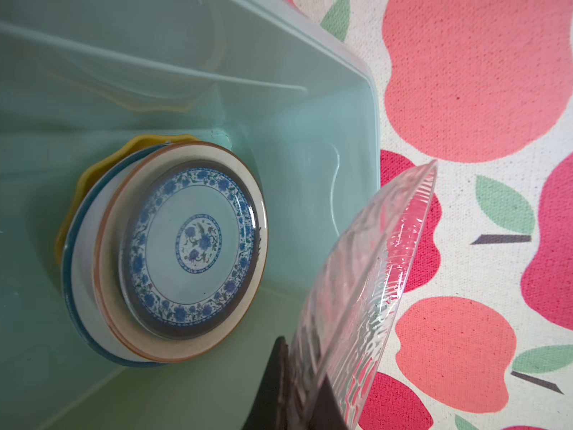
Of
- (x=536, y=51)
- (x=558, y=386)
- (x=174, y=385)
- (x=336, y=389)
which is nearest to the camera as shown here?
(x=336, y=389)

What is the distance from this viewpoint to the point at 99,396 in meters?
0.213

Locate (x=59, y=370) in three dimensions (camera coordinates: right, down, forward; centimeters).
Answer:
(-17.9, 11.5, 19.9)

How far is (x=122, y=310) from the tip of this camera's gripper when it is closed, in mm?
142

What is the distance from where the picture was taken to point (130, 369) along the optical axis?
0.772 feet

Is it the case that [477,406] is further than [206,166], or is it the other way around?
[477,406]

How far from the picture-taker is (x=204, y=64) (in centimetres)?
12.1

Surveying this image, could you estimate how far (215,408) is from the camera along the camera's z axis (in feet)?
0.644

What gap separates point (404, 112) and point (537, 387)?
336 millimetres

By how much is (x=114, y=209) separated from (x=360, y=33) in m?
0.248

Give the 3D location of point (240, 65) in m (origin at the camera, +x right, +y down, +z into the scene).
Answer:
(-0.025, -0.077, 0.131)

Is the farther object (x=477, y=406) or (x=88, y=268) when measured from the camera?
(x=477, y=406)

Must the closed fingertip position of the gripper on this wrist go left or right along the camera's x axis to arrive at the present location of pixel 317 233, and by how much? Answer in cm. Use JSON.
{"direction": "right", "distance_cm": 3.7}

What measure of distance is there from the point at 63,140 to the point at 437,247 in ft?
1.192

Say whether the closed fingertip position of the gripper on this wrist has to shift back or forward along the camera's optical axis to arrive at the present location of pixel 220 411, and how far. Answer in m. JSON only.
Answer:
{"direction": "forward", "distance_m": 0.099}

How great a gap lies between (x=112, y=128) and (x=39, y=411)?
8.41 inches

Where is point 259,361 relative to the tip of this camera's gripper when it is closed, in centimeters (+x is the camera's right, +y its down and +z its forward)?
(-2.7, 8.0, 13.6)

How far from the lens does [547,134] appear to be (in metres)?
0.186

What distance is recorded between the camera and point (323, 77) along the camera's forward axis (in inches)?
7.00

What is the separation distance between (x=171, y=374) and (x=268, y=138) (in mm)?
250

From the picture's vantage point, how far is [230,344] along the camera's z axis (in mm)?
252

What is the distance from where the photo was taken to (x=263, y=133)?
29.5 cm

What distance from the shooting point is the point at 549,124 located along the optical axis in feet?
0.600

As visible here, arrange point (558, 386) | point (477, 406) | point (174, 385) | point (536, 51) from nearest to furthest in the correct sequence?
point (536, 51)
point (174, 385)
point (558, 386)
point (477, 406)

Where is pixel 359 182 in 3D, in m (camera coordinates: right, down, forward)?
(0.079, -0.033, 0.257)

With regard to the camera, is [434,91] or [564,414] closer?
[434,91]

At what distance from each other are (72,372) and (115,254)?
0.118 meters
